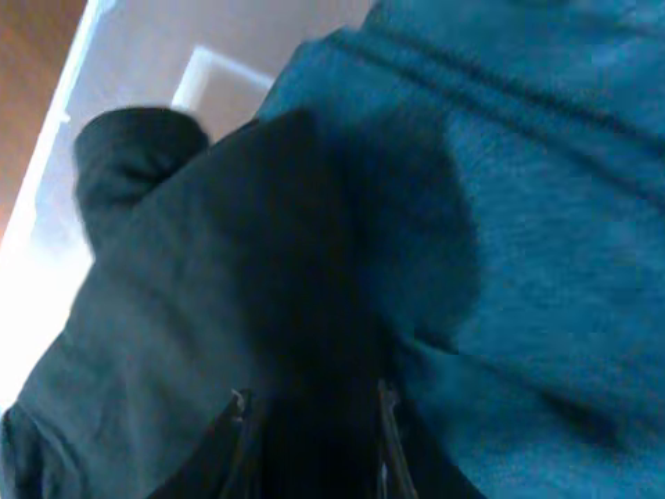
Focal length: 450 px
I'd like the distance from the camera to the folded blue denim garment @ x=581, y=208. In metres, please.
0.107 metres, roughly.
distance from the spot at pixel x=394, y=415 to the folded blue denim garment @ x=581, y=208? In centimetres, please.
Looks like 6.6 centimetres.
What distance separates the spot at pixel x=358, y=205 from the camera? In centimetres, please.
Roughly 13.5 centimetres from the viewpoint.
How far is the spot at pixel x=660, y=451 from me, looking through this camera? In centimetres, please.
Somewhere near 9.4 centimetres.
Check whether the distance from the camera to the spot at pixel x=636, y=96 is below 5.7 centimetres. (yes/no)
no
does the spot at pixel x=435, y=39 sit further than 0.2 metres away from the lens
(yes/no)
no
